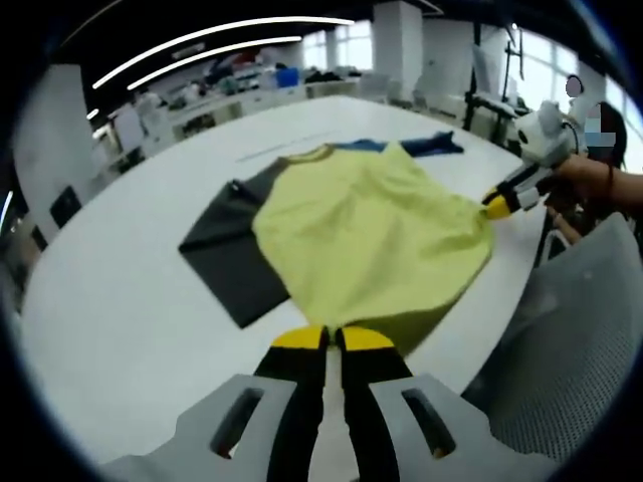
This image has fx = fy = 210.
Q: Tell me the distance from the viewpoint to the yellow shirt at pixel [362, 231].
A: ~259 mm
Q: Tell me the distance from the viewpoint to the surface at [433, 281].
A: ~200 mm
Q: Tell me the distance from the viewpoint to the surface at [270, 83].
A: ~2183 mm
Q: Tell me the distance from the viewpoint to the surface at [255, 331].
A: ~178 mm
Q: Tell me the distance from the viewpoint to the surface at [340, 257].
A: ~234 mm
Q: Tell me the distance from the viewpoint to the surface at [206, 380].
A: ~139 mm
